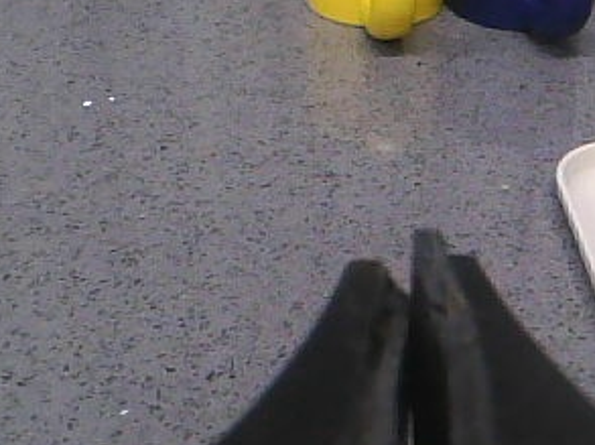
Question: depth from camera for the point at <277, 315>
Use mm. Tell me briefly.
Answer: It's about 371 mm away.

Question: Depth estimate for the point at <587, 354>, please. Use mm. Tell me briefly.
Answer: About 349 mm from the camera.

Question: I'd like to know which is nearer the camera: the point at <47, 64> or the point at <506, 279>. Tell me briefly.
Answer: The point at <506, 279>.

Question: How far off is the point at <531, 415> from whoever took this picture (mm)? Tell me briefly.
Answer: I'd estimate 83 mm.

